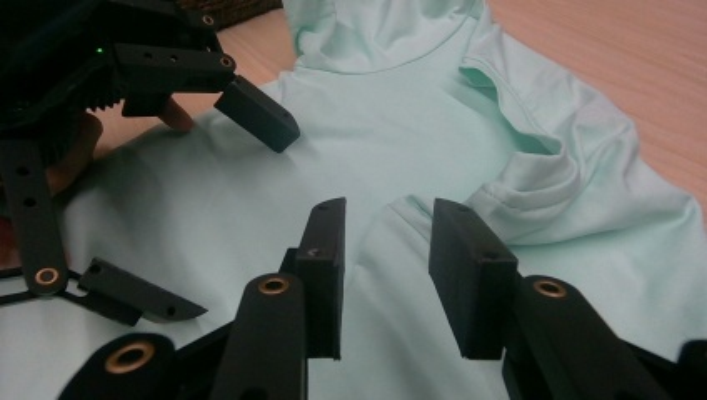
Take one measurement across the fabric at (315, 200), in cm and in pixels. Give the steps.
True span ≈ 29.9 cm
Edges: (62, 200), (694, 200)
Span in pixels = 694 - 62 = 632 px
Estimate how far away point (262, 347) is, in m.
0.053
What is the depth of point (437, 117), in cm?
20.1
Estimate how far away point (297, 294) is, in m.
0.065
